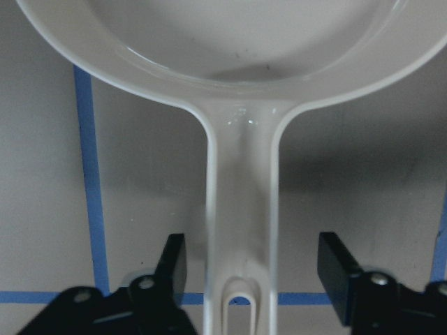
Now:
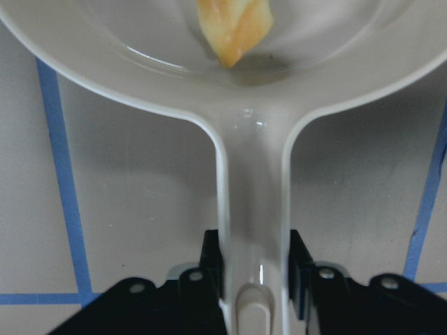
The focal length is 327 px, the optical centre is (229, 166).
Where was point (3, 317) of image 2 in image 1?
[20, 318]
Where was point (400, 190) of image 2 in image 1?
[422, 188]
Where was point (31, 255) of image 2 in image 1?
[52, 251]
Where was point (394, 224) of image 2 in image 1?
[418, 224]
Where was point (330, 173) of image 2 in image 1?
[350, 169]
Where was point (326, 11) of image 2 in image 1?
[342, 11]
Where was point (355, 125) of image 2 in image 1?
[373, 120]
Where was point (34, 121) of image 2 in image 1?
[66, 115]
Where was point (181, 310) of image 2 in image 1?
on the gripper
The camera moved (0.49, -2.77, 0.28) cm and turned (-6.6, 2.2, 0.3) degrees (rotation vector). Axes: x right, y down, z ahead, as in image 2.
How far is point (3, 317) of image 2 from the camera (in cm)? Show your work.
Match in image 1: (20, 318)
Lens distortion: small
Without the rotation = (20, 318) rotated by (6.6, -2.2, -0.3) degrees = (13, 279)
Disparity in y = 279 - 317 = -38 px
Pixels from centre = 279 - 166 = 113 px
Depth = (focal length * move down - pixels from centre * move ahead) / disparity = (327 * (-2.77) - 113 * 0.28) / (-38) = (-905.79 - 31.64) / (-38) = -937.43 / (-38) = 24.7 cm
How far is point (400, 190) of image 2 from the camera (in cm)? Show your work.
Match in image 1: (422, 188)
Lens distortion: small
Without the rotation = (422, 188) rotated by (6.6, -2.2, -0.3) degrees = (405, 149)
Disparity in y = 149 - 190 = -41 px
Pixels from centre = 149 - 166 = -17 px
Depth = (focal length * move down - pixels from centre * move ahead) / disparity = (327 * (-2.77) - (-17) * 0.28) / (-41) = (-905.79 - (-4.76)) / (-41) = -901.03 / (-41) = 22.0 cm
